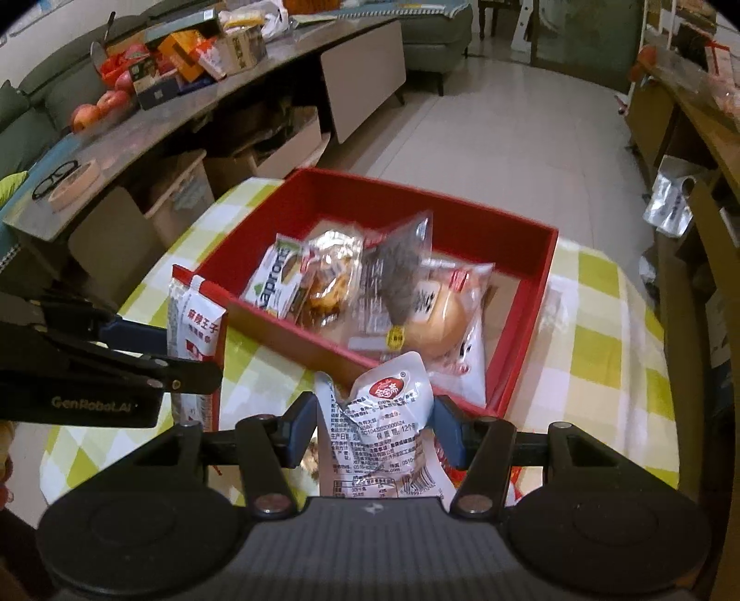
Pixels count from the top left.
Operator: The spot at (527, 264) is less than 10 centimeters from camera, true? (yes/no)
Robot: no
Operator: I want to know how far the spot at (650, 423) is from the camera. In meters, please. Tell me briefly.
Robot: The spot at (650, 423) sits 0.240 meters from the camera.
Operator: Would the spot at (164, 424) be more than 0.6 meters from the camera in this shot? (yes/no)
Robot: no
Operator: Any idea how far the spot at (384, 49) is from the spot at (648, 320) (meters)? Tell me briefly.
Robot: From the spot at (384, 49) to the spot at (648, 320) it is 1.088 meters.
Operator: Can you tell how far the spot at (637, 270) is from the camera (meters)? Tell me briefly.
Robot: The z-distance from the camera to the spot at (637, 270) is 0.642 meters.
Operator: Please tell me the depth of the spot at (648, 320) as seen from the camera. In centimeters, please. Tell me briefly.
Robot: In this image, the depth of the spot at (648, 320) is roughly 31.1 centimeters.
